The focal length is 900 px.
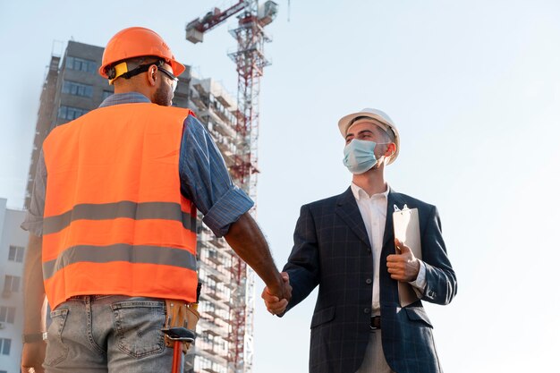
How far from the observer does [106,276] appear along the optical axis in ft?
13.6

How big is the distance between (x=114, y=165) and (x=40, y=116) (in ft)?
7.07

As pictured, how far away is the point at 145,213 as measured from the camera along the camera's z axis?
4.25m

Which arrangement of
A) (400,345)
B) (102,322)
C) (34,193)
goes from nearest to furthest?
(102,322) < (34,193) < (400,345)

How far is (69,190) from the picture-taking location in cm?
452

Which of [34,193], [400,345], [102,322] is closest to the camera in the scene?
[102,322]

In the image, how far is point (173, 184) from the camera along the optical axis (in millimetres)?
4301

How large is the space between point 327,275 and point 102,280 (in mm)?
2473

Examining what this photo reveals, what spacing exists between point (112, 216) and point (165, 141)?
0.45 meters

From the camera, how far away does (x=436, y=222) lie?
654cm

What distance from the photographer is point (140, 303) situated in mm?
4109

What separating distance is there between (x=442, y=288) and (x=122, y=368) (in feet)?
9.15

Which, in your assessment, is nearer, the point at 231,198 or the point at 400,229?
the point at 231,198

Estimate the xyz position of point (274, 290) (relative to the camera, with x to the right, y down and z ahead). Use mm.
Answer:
(-32, 565, 4898)

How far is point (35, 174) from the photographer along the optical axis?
195 inches

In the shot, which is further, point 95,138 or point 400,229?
point 400,229

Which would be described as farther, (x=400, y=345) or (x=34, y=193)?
(x=400, y=345)

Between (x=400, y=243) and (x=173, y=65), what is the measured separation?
195 cm

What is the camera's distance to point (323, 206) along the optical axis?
22.1ft

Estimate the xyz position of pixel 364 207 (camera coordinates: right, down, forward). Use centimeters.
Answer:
(62, 16, 662)

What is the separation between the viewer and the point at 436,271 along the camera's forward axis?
6137mm

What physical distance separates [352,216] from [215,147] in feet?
6.98

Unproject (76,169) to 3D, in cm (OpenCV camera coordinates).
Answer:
(-103, -9, 455)
